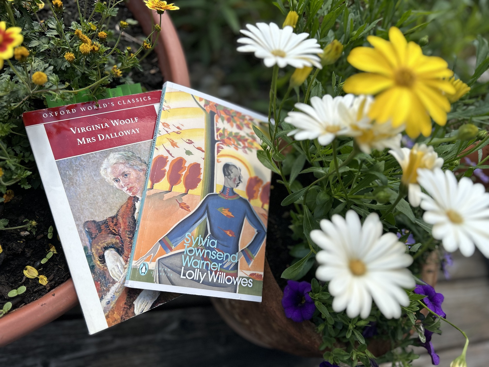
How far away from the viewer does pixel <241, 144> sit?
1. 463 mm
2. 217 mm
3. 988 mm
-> 1.
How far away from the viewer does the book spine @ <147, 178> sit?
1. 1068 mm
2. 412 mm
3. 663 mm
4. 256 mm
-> 2.
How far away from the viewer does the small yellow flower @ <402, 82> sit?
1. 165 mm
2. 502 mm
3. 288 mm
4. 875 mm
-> 3.
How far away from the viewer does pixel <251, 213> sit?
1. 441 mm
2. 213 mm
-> 1.
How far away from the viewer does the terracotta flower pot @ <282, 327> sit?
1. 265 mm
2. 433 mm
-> 2.
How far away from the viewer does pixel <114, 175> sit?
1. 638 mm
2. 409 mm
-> 2.
